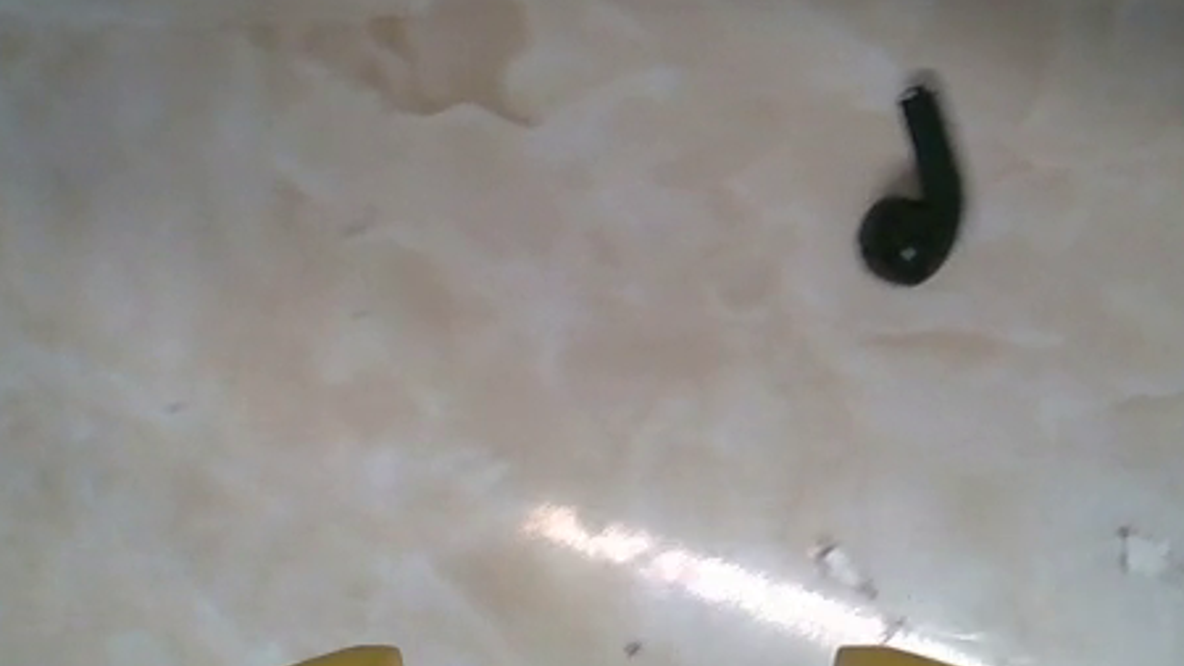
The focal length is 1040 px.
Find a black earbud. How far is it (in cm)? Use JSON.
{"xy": [914, 204], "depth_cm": 17.1}
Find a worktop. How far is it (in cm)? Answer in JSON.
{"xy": [167, 322], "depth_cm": 26.9}
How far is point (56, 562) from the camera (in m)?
0.309
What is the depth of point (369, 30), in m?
0.225
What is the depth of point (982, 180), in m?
0.172
